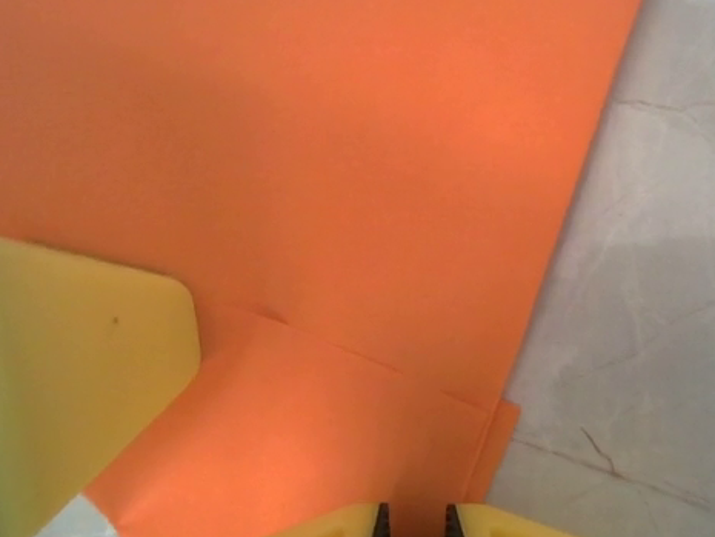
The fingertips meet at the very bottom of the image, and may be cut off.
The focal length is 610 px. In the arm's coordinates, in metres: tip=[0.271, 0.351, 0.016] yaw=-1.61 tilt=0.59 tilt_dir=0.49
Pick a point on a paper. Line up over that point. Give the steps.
Paper: pixel (308, 136)
Spot straight below the gripper: (423, 529)
Gap right in the image ≈ -0.016 m
Gap up in the image ≈ 0.063 m
Image right, in the arm's axes = (cos(yaw), sin(yaw)) = (cos(-1.61), sin(-1.61)) = (-0.039, -0.999)
Image up, in the arm's axes = (-sin(yaw), cos(yaw)) = (0.999, -0.039)
Move = gap right * image right + gap up * image up = -0.016 * (-0.039, -0.999) + 0.063 * (0.999, -0.039) = (0.064, 0.014) m
Target = tip + move = (0.271, 0.351) + (0.064, 0.014) = (0.335, 0.365) m
Distance to move = sqrt(0.064^2 + 0.014^2) = 0.066 m
Already lined up (within 0.02 m)? 0.066 >= 0.02, so no
